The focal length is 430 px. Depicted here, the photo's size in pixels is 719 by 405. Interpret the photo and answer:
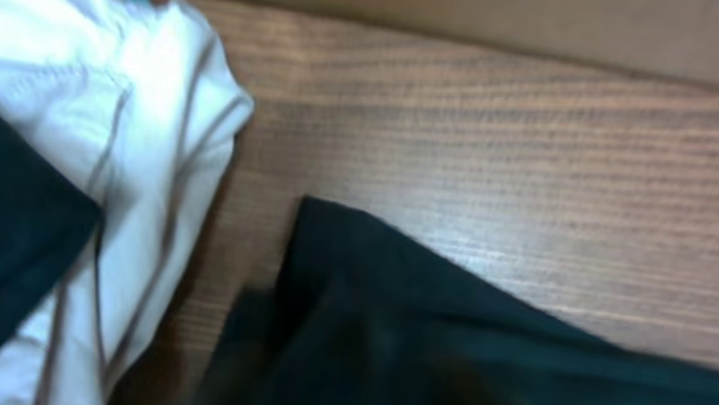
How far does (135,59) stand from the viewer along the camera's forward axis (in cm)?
13.8

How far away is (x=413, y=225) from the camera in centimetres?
20.3

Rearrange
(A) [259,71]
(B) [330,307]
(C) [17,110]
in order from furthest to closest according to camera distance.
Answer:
1. (A) [259,71]
2. (B) [330,307]
3. (C) [17,110]

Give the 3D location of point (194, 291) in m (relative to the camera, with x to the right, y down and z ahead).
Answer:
(-0.075, 0.040, 0.194)

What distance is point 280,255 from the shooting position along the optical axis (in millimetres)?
198

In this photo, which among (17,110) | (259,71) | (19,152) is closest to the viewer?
(19,152)

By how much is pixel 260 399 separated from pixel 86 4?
0.452 feet

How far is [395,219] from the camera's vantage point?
0.667 ft

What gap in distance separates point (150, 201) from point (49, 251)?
35 millimetres

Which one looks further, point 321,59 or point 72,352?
point 321,59

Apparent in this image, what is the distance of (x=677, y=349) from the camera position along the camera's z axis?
20.3 cm

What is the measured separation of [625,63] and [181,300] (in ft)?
0.790

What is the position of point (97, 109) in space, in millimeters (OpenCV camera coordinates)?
(-82, -29, 133)

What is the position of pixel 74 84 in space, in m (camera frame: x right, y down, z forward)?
(-0.089, -0.037, 0.133)

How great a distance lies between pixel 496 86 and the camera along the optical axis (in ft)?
0.706

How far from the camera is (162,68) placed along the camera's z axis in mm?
140

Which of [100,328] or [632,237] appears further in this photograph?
[632,237]

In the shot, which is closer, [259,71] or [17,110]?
[17,110]

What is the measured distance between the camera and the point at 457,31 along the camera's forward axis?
211mm

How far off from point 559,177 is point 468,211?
4.8 cm

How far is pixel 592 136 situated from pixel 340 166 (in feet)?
0.411

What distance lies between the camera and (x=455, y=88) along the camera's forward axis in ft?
0.702

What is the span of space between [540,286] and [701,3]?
0.426ft
